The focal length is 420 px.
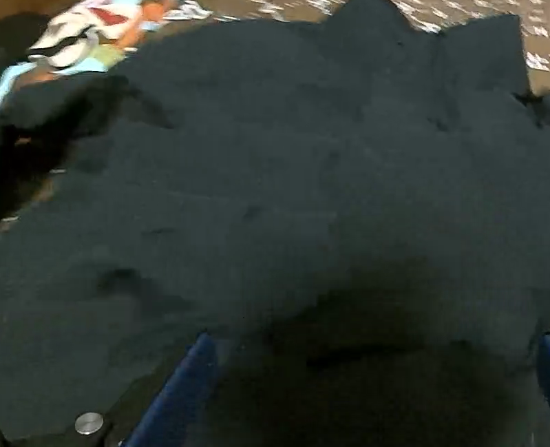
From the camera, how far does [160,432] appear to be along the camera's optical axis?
0.269 ft

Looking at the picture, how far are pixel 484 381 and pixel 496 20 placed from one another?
36.1 cm

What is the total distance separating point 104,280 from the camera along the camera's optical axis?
0.234 metres

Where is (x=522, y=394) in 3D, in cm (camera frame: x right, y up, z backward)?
(11.6, -8.6, -16.8)

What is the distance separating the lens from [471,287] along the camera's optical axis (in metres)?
0.206

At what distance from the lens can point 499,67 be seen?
1.130ft

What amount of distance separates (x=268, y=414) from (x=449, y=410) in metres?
0.085

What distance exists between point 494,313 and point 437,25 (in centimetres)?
47.2

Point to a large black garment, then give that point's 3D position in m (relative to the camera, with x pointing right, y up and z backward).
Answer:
[356, 180], at (0.050, 0.027, -0.254)

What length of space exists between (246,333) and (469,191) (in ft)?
0.528

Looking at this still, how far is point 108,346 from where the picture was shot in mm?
204

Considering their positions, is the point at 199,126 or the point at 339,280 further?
the point at 199,126

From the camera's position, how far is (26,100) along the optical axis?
0.275 m

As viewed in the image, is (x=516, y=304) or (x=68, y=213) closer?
(x=516, y=304)

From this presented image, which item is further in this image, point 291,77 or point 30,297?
point 291,77

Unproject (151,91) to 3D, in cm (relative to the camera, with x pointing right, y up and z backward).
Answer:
(-11.0, 10.9, -33.9)

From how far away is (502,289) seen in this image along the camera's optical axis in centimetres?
20.2

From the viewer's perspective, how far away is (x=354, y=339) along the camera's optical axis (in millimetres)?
203
